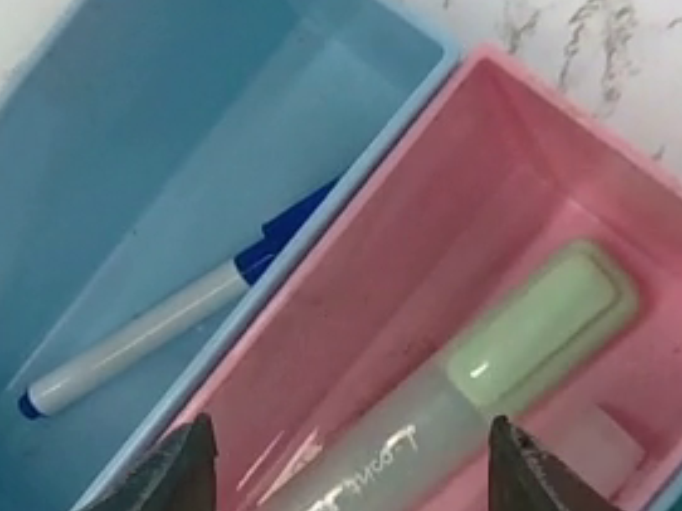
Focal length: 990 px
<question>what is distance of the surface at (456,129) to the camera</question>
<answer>19.1 centimetres</answer>
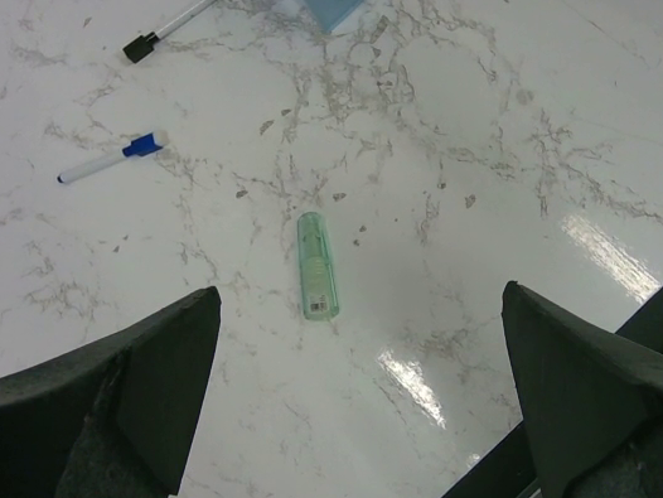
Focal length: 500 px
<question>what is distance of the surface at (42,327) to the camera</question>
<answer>45.8 centimetres</answer>
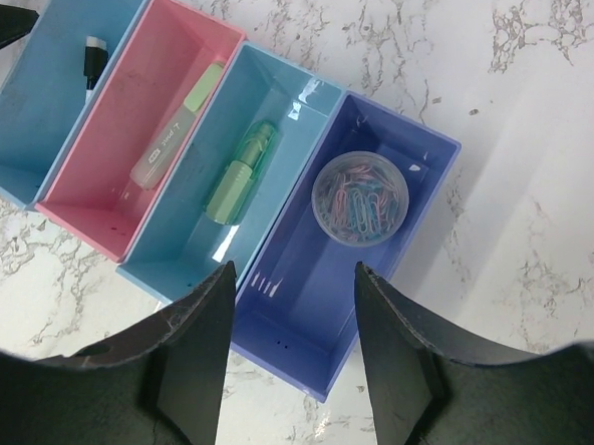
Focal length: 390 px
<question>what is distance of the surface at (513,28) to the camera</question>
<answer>28.7 centimetres</answer>
